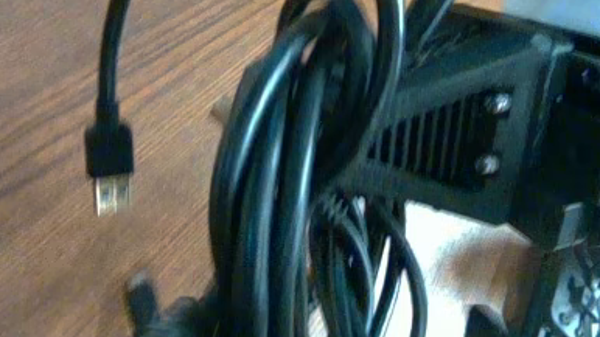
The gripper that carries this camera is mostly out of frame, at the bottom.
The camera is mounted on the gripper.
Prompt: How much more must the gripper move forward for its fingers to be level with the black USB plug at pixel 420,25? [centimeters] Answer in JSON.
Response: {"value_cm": 8.3}

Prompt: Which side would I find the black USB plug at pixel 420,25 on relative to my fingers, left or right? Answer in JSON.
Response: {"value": "right"}

